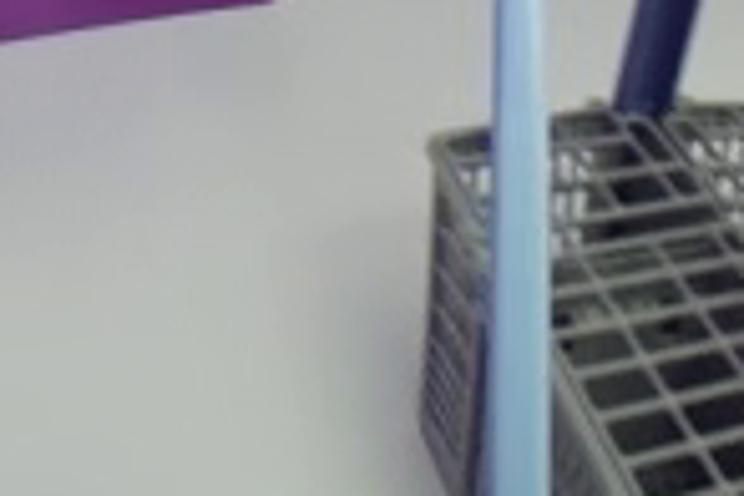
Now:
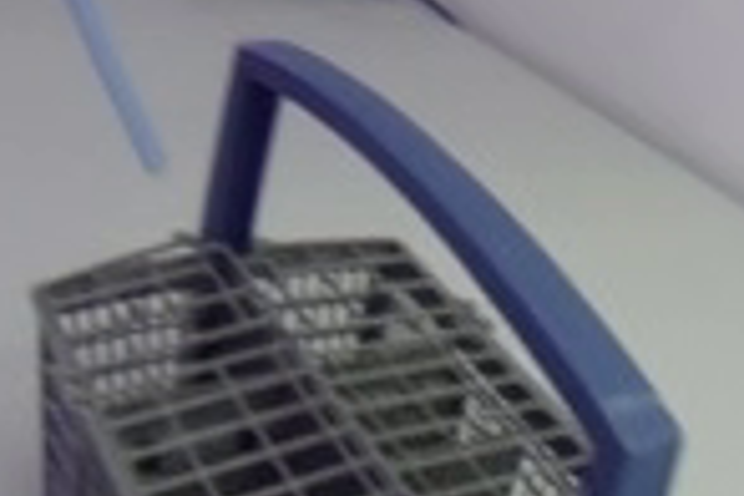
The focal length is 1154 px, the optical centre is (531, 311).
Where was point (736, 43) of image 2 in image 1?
out of view
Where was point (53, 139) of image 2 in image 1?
out of view
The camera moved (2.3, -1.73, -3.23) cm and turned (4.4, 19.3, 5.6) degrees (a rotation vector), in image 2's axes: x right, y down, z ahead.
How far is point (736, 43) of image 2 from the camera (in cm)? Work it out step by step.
Match in image 1: out of view, so can't triangulate
Depth by eye ≈ 84.2 cm
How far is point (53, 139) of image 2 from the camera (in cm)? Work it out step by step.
Match in image 1: out of view, so can't triangulate
Depth by eye ≈ 69.0 cm
